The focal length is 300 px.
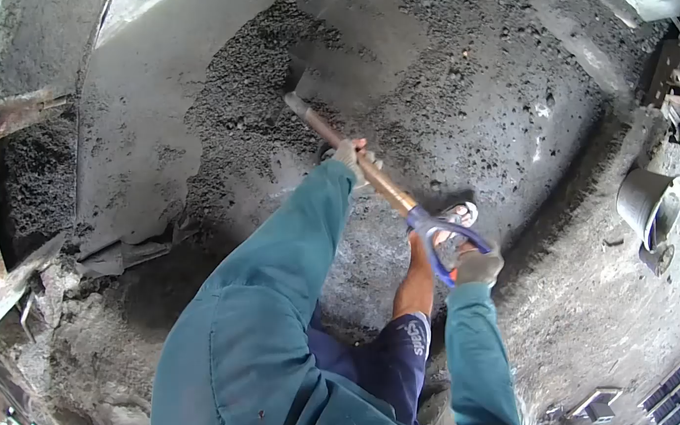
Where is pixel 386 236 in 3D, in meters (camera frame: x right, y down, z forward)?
(0.170, 0.090, 1.118)

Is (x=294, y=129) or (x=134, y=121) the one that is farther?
(x=294, y=129)

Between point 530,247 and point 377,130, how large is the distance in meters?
0.70

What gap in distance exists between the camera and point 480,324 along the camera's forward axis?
0.44 metres

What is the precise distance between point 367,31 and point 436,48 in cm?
23.0

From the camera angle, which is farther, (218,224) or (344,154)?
(218,224)

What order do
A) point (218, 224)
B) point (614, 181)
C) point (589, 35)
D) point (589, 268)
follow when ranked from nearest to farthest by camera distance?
point (589, 35)
point (614, 181)
point (589, 268)
point (218, 224)

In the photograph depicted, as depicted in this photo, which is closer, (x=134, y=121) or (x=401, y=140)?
(x=134, y=121)

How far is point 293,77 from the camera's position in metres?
0.84

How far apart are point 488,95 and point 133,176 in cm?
119.6

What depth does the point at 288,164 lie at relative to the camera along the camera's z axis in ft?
3.58

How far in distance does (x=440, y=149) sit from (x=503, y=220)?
37.3 cm

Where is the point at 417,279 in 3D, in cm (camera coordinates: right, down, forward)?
(22.4, 20.1, 86.6)

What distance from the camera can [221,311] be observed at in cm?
20.0

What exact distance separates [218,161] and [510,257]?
1.18 m

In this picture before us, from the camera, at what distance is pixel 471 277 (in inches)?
19.53

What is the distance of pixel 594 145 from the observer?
2.624 feet

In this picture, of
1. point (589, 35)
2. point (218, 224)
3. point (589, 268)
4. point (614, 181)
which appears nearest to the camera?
point (589, 35)

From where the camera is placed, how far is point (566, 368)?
1100 mm

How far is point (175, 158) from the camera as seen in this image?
3.102ft

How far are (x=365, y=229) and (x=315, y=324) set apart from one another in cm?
48.4

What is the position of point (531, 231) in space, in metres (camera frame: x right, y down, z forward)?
(0.701, 0.083, 0.959)

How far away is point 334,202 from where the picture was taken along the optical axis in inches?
18.71
